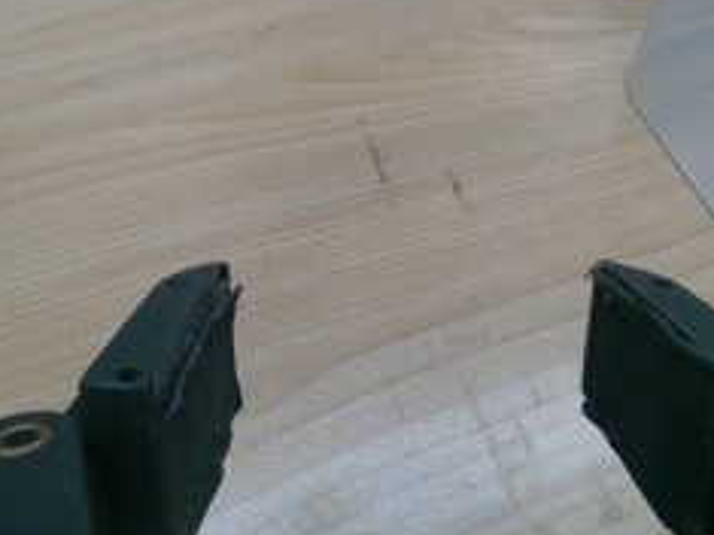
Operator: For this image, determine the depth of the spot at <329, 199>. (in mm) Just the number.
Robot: 239
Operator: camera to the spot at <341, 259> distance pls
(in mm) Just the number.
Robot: 221
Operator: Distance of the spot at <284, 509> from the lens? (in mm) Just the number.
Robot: 165
